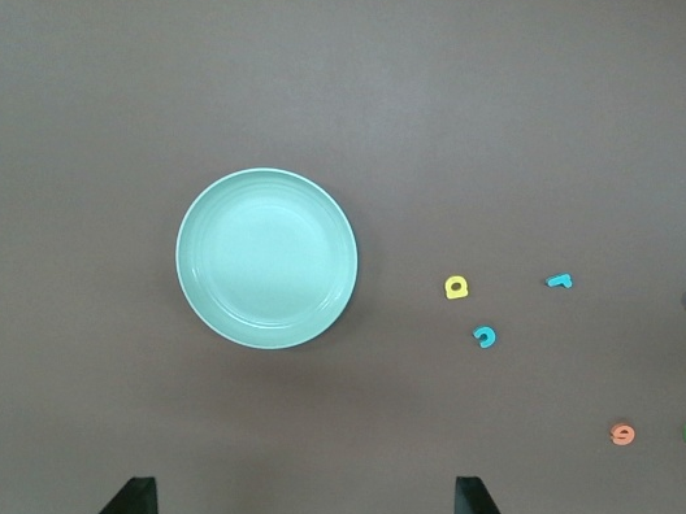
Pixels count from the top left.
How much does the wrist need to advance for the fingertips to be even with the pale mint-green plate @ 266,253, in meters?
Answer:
0.409m
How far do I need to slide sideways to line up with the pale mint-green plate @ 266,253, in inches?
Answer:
Left by 2.8in
